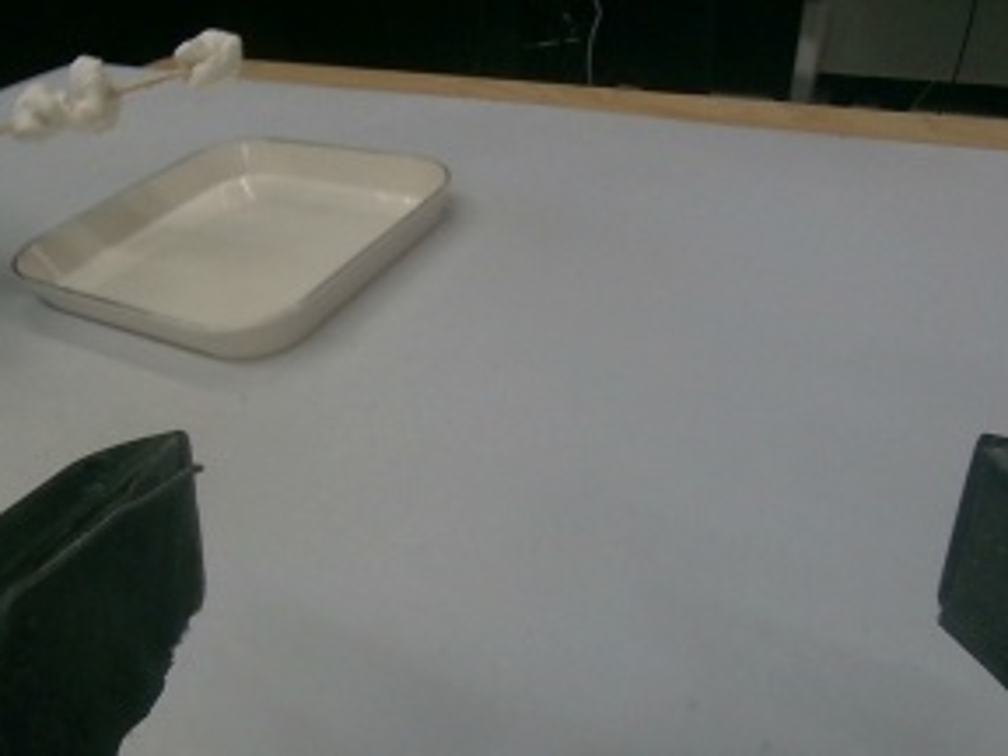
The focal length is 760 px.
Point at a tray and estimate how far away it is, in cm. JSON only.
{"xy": [222, 253], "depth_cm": 33.8}
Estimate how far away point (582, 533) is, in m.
0.201
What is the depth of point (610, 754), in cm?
15.6
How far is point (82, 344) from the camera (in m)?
0.294
